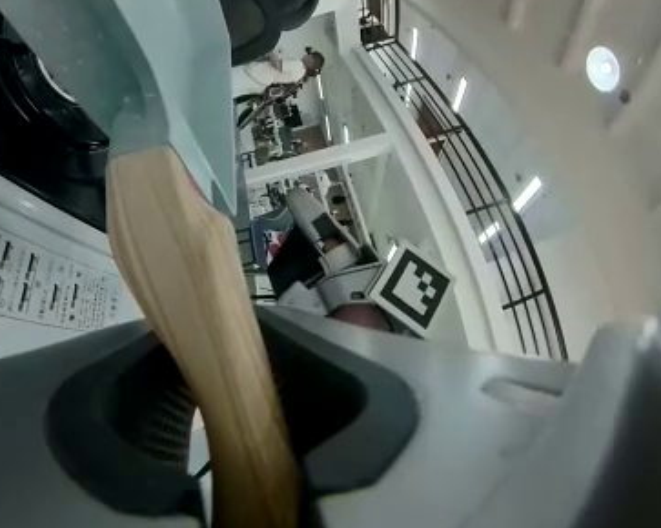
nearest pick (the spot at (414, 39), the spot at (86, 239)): The spot at (86, 239).
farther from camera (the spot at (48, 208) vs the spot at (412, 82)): The spot at (412, 82).
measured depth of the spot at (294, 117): 619 cm.
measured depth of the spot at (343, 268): 29 cm.
